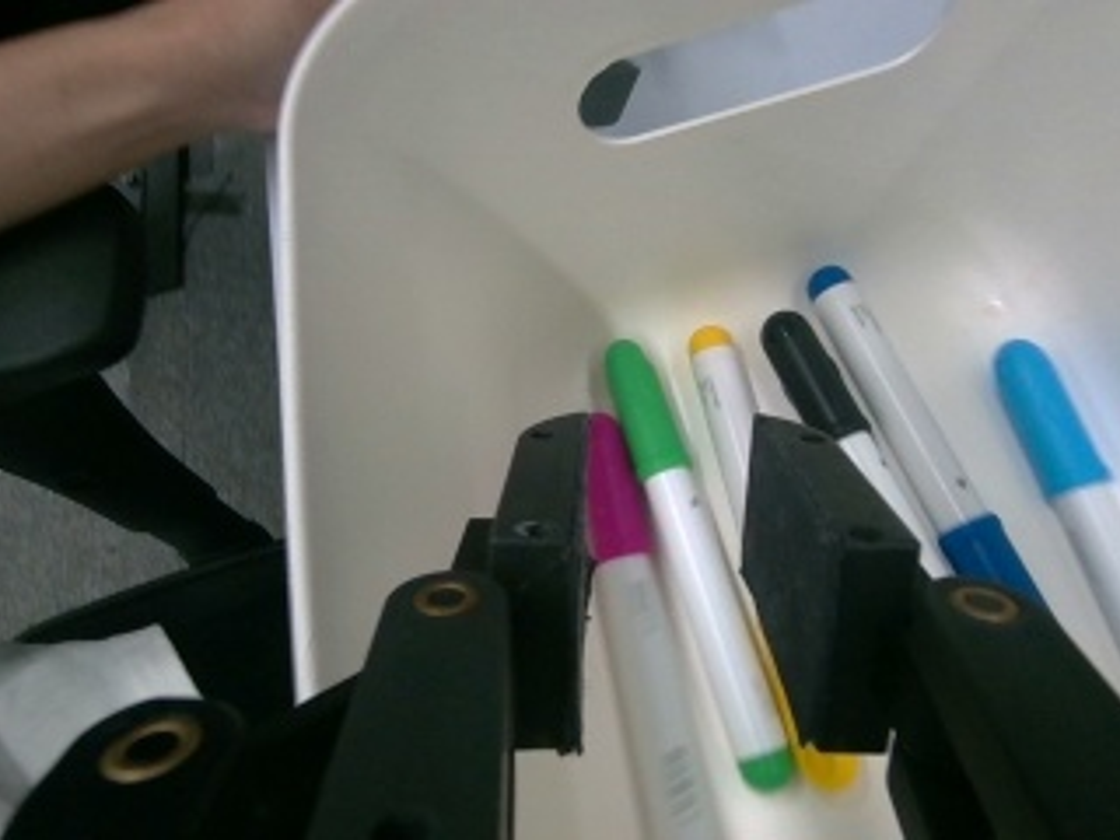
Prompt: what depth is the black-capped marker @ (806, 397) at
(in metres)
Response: Maybe 0.226 metres.

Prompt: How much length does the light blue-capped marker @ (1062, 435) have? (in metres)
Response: 0.045 metres or so.

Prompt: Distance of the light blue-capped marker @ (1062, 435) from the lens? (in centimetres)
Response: It's roughly 20.8 centimetres from the lens.

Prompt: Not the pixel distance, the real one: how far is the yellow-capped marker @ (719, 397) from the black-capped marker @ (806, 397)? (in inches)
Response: Around 1.1 inches, point to point.

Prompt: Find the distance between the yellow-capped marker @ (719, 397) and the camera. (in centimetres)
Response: 23.7 centimetres, roughly.

